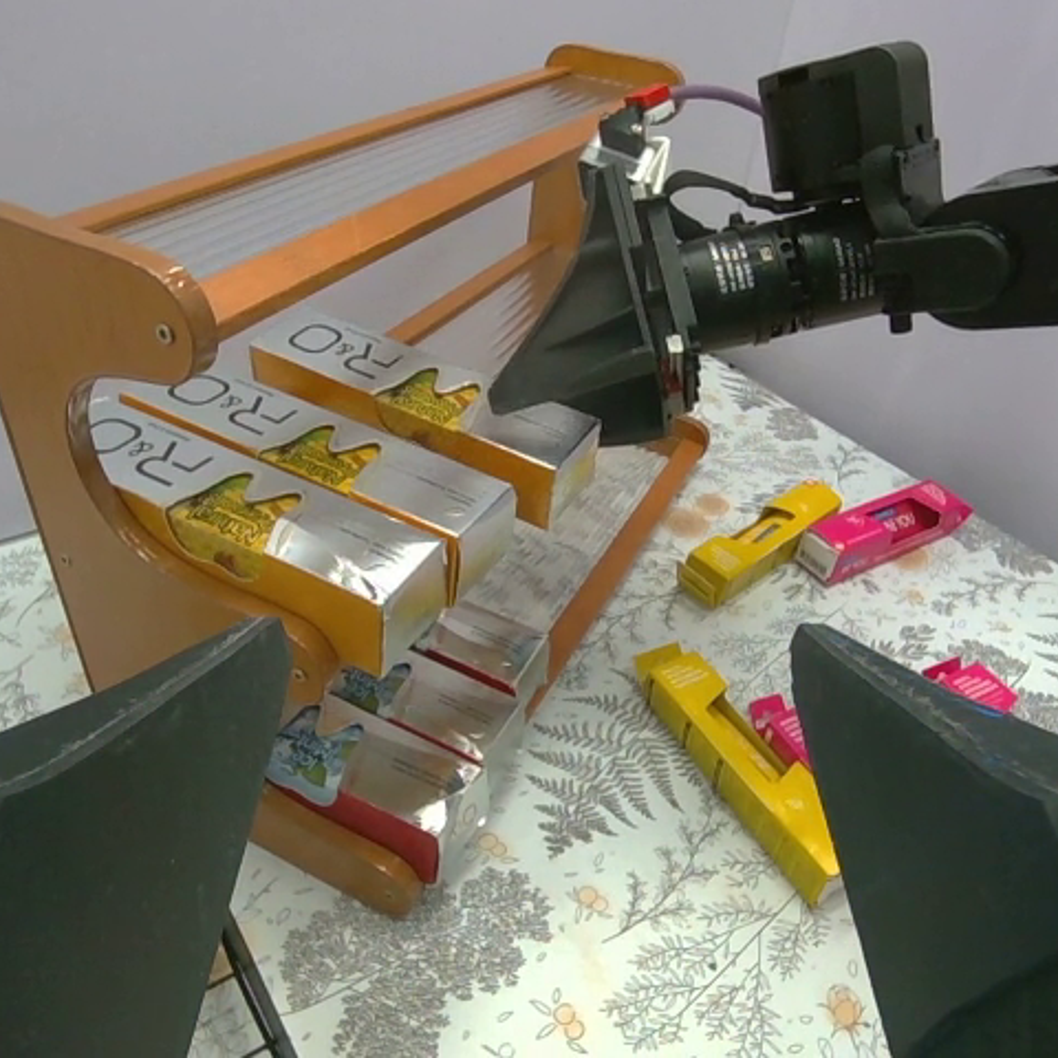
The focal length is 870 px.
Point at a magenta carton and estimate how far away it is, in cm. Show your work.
Position in the image: (907, 519)
Edge pixels: (871, 503), (895, 557)
Span in pixels = sqrt((895 - 871)**2 + (557 - 503)**2) = 59 px
True span ~ 4.7 cm
Distance = focal length * true span / span in pixels = 870 * 4.7 / 59 = 69.3 cm
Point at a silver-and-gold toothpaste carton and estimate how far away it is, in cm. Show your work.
Position in the image: (382, 384)
Edge pixels: (252, 346), (587, 480)
Span in pixels = sqrt((587 - 252)**2 + (480 - 346)**2) = 361 px
True span ~ 18.6 cm
Distance = focal length * true span / span in pixels = 870 * 18.6 / 361 = 44.8 cm
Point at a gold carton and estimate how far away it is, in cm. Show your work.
Position in the image: (289, 541)
Edge pixels: (109, 477), (434, 619)
Span in pixels = sqrt((434 - 109)**2 + (619 - 477)**2) = 355 px
True span ~ 14.5 cm
Distance = focal length * true span / span in pixels = 870 * 14.5 / 355 = 35.5 cm
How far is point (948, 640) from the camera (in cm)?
63.2
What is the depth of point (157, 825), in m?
0.102
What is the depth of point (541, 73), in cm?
60.7
